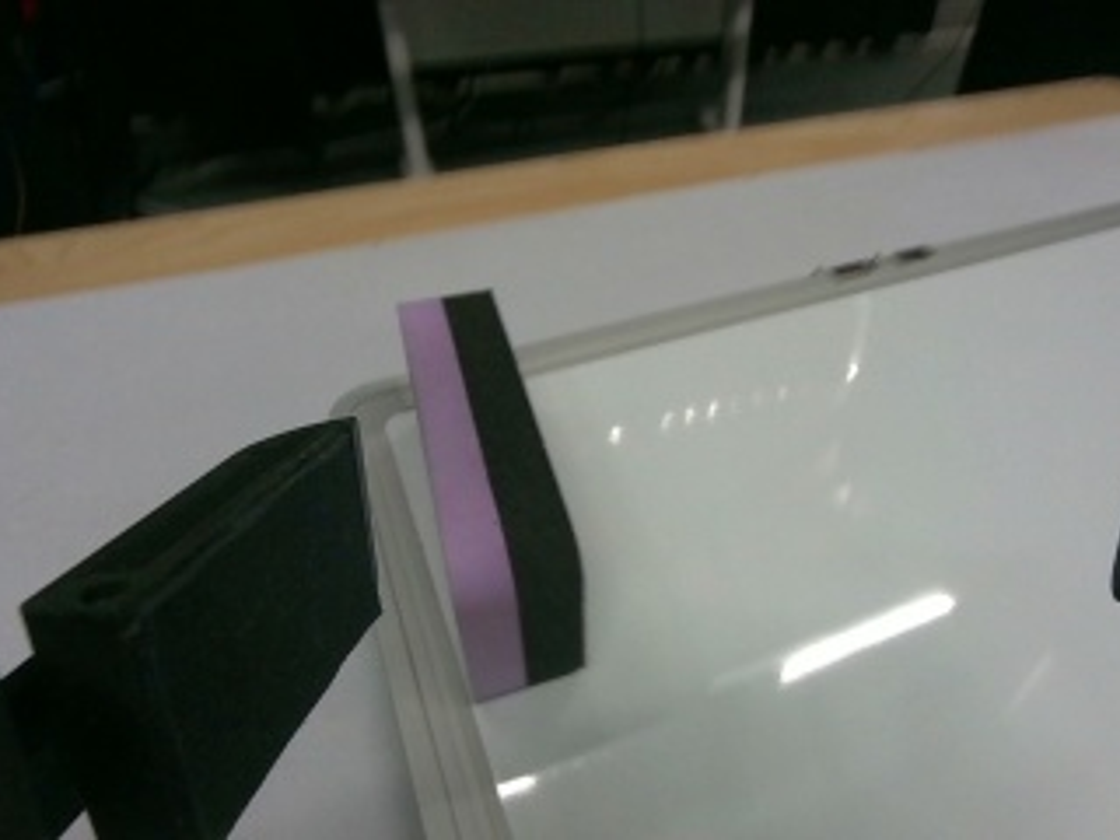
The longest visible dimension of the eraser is 0.11 metres.
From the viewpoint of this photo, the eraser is 0.17 metres away.
